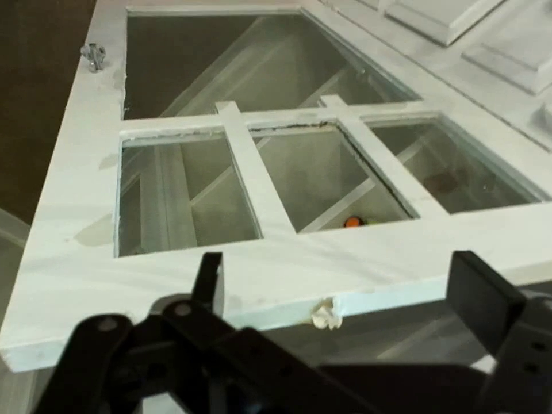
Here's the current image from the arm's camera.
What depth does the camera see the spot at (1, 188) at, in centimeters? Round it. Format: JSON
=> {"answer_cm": 117}
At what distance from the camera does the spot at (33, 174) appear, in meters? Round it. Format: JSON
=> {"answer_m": 1.17}
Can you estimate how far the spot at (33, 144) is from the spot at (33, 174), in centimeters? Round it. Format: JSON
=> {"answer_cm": 10}
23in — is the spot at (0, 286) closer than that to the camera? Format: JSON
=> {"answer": false}
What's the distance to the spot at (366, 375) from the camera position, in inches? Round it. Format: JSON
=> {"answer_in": 4}
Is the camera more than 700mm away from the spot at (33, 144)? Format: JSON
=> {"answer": true}
